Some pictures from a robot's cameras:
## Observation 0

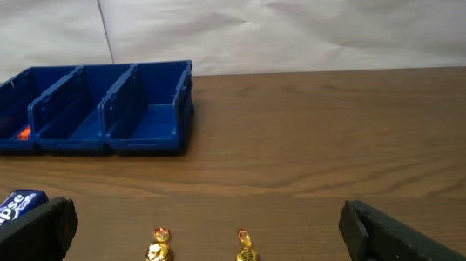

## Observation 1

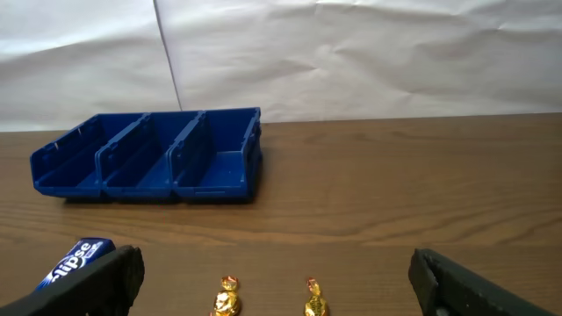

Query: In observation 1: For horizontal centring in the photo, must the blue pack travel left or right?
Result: right
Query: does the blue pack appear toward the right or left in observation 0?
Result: left
